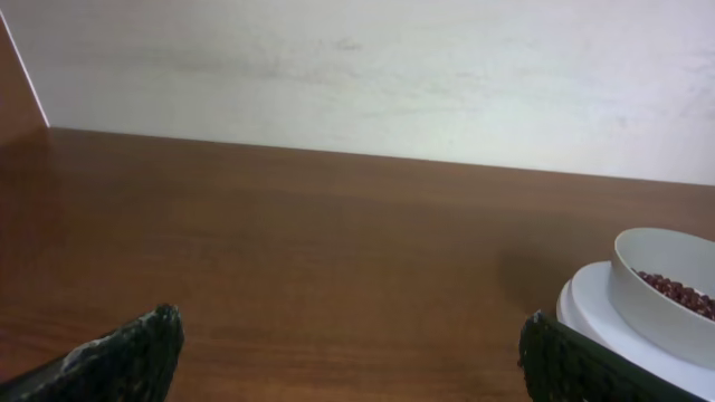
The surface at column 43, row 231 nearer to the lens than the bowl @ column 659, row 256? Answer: no
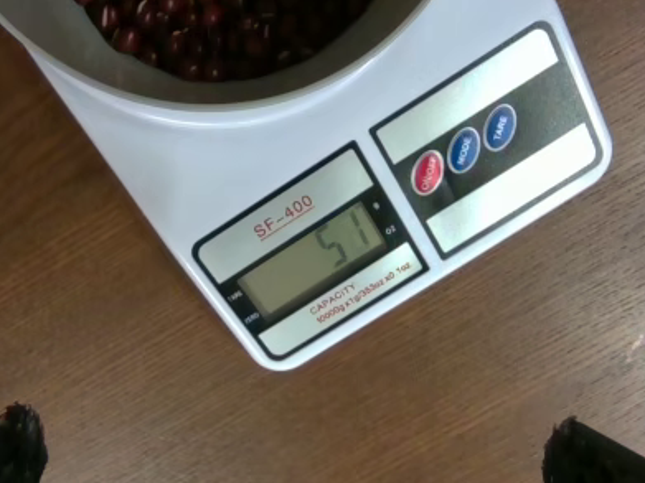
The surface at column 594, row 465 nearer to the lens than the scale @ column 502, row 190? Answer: yes
